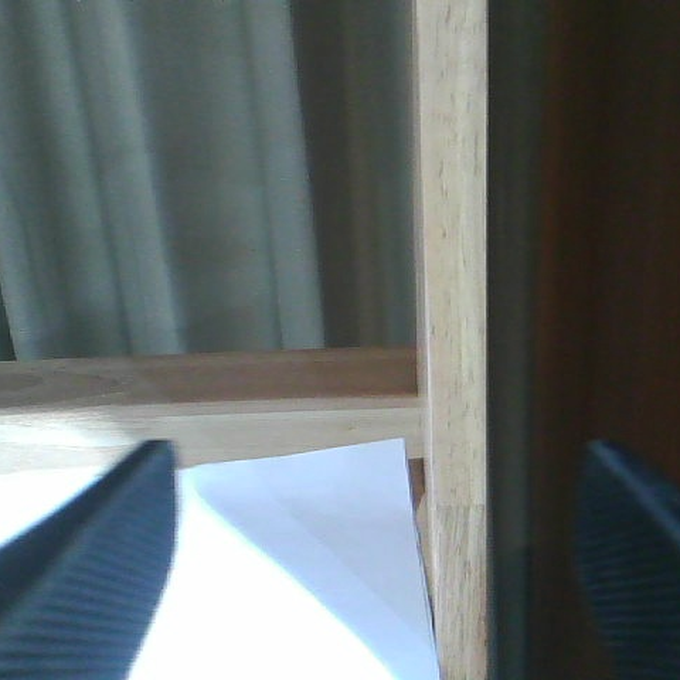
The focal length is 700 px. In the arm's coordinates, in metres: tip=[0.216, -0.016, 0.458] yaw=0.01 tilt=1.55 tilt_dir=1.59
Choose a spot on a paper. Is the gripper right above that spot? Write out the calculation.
Paper: at (302, 517)
Going straight down, the gripper lands: below the picture
Error right in the picture ≈ -0.044 m
Error up in the picture ≈ 0.172 m
Picture right, in the arm's axes = (cos(yaw), sin(yaw)) = (cos(0.01), sin(0.01)) = (1.000, 0.010)
Picture up, in the arm's axes = (-sin(yaw), cos(yaw)) = (-0.010, 1.000)
Move = error right · picture right + error up · picture up = -0.044 · (1.000, 0.010) + 0.172 · (-0.010, 1.000) = (-0.046, 0.172) m
Target = tip + move = (0.216, -0.016) + (-0.046, 0.172) = (0.170, 0.156) m
Distance to move = √((-0.046)² + 0.172²) = 0.178 m
Lined up (within 0.02 m)? 0.178 ≥ 0.02, so no
